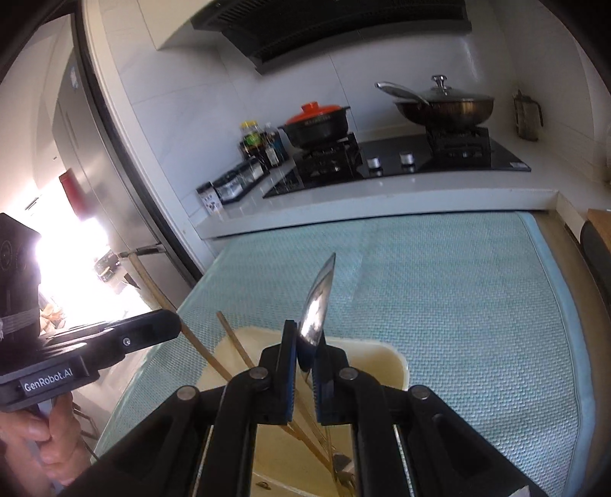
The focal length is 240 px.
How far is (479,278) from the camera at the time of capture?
274mm

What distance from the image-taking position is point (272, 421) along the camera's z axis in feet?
0.212

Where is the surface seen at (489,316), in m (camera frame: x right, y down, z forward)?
(0.243, 0.067, 0.226)

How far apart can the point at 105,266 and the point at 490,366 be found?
18.766 ft

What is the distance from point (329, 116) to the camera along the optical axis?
0.585 metres

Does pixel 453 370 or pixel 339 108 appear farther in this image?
pixel 339 108

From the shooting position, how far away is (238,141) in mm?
909

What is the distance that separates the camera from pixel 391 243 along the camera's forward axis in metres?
0.403

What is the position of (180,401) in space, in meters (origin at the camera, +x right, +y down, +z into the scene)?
(-0.041, 0.046, 0.061)

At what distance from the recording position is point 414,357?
9.39 inches

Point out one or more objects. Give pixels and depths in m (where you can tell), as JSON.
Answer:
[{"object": "bin", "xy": [397, 356], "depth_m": 0.133}, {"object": "spoon", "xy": [317, 302]}]

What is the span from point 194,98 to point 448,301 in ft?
3.323

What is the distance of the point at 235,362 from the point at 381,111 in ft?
3.222

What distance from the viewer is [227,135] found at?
84.8 centimetres

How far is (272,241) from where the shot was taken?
22.08 inches

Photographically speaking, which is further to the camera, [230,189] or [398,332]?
[230,189]

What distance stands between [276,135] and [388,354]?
1.035 metres

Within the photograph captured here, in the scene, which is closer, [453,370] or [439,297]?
[453,370]
